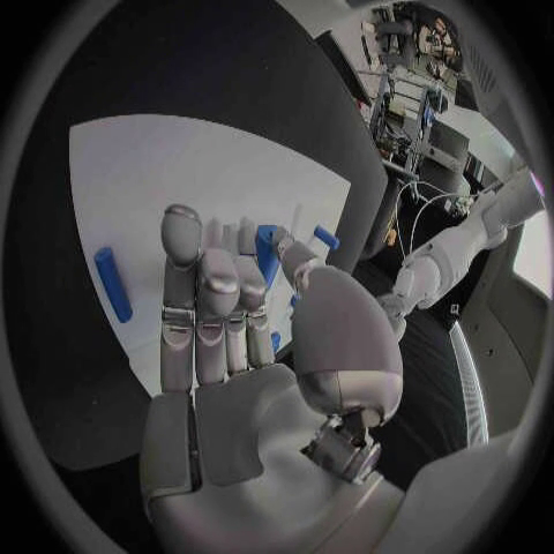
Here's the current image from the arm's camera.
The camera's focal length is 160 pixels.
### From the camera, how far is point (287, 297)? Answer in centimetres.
30.1cm

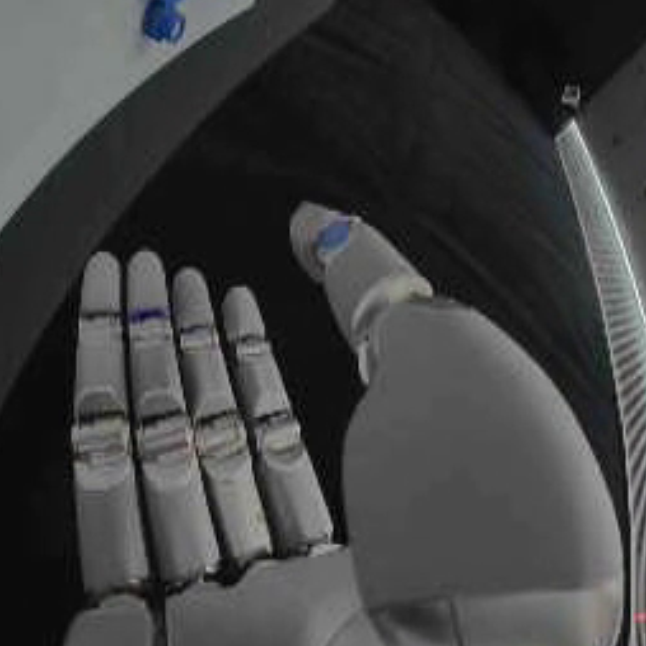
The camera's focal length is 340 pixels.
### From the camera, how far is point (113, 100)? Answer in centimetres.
17.2cm

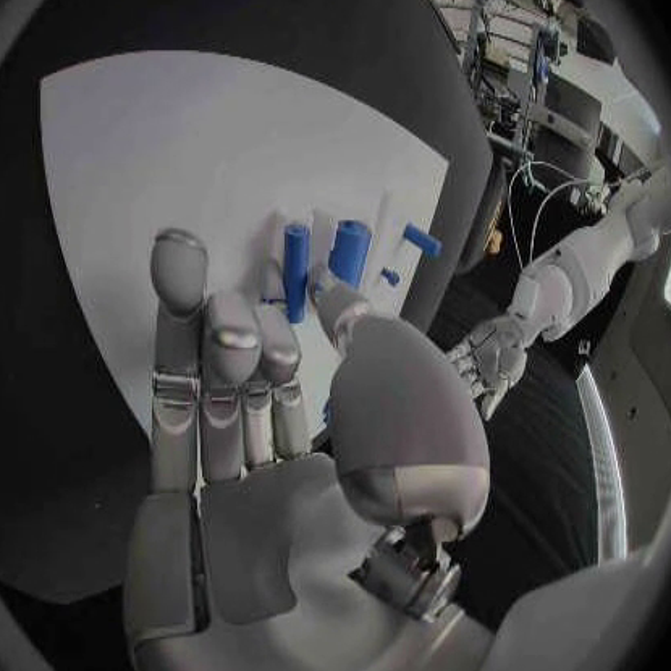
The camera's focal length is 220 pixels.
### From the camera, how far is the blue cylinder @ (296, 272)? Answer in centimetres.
12.9cm

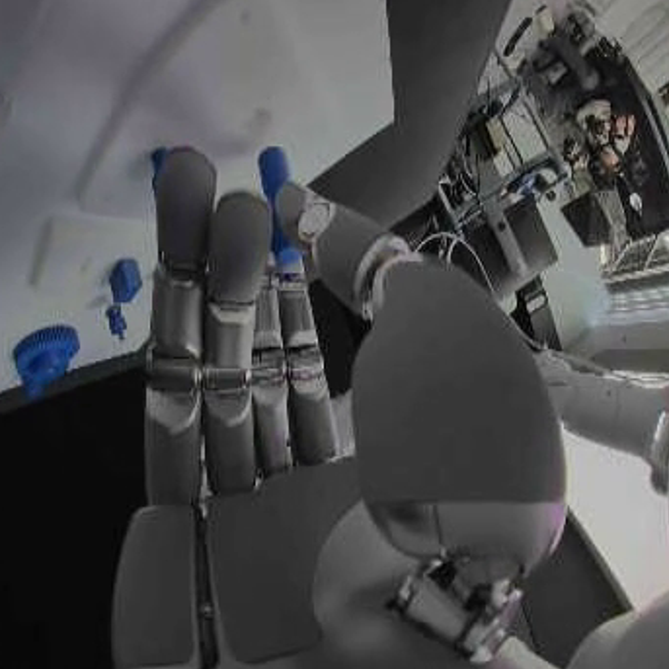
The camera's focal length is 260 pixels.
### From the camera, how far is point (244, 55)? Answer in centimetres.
7.6cm

